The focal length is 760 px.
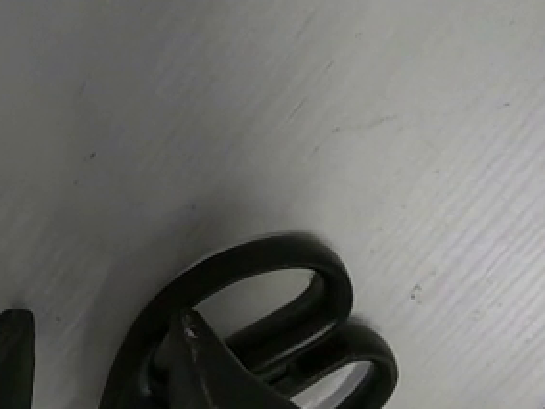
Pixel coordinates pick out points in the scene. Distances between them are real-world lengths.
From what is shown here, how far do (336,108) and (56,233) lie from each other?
5.7cm

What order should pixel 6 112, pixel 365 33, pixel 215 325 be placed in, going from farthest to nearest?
1. pixel 215 325
2. pixel 365 33
3. pixel 6 112

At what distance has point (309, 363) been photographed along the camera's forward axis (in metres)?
0.171

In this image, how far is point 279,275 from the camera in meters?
0.160

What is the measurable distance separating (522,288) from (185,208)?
3.69 inches

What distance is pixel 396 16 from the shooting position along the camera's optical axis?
5.52 inches

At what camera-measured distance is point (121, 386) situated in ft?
0.506

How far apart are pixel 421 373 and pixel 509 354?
0.083 ft

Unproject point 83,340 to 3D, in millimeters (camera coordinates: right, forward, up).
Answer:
(-38, 150, -28)

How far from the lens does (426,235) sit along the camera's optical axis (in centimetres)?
17.2

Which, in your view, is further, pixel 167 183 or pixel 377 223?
pixel 377 223

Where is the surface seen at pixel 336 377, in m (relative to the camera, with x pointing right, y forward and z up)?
(0.015, 0.183, -0.041)

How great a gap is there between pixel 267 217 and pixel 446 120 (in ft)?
0.130

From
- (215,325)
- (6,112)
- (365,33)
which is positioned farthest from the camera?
(215,325)

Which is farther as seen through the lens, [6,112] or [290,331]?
[290,331]

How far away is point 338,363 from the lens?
17.3 centimetres

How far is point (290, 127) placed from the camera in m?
0.143

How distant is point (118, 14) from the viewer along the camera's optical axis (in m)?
0.119

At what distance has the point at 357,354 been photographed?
17.4 cm

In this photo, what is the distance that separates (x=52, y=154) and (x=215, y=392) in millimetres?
53

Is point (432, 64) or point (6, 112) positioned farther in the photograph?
point (432, 64)

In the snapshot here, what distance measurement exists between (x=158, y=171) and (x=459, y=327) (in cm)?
9.4

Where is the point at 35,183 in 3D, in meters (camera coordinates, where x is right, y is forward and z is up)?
(-0.041, 0.128, 0.004)
